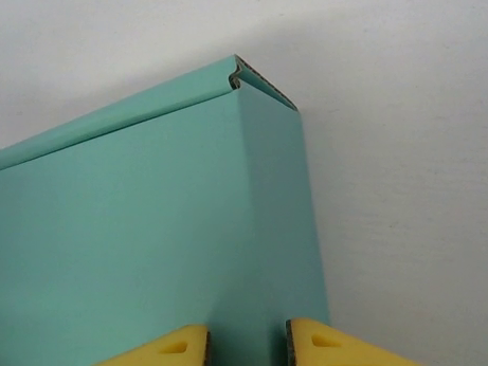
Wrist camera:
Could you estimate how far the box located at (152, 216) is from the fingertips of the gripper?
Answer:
3.9cm in a straight line.
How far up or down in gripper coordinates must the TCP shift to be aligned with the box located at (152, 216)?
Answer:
It's 2.2cm up in the gripper's frame.
